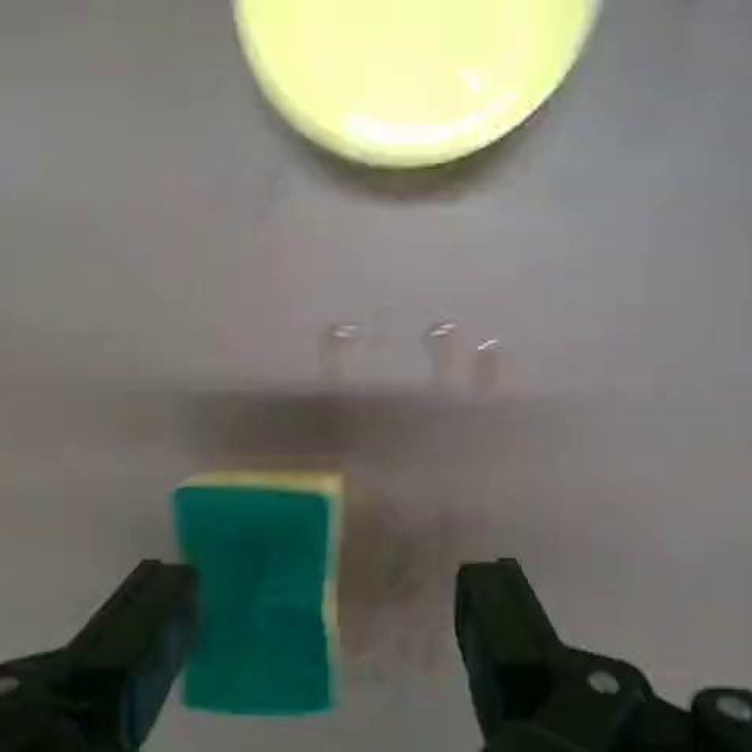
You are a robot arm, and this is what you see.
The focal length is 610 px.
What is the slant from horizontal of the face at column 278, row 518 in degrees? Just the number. 2
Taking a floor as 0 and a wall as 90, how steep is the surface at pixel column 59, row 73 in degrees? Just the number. 0
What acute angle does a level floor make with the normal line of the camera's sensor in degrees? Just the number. 81
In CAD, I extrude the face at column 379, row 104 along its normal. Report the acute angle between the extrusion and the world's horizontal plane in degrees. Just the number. 83
